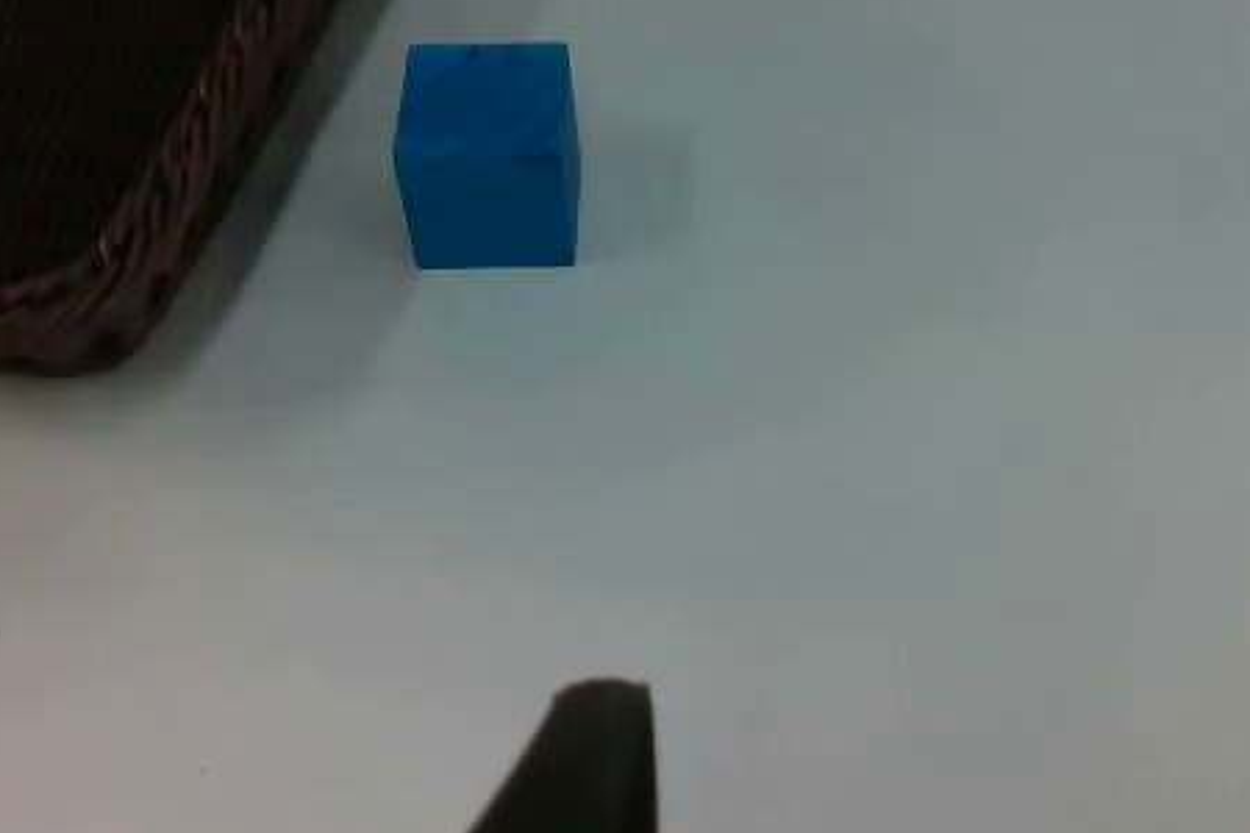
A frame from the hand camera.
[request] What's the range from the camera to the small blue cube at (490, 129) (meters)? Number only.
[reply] 0.472
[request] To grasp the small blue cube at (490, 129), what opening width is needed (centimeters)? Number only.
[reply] 5.2
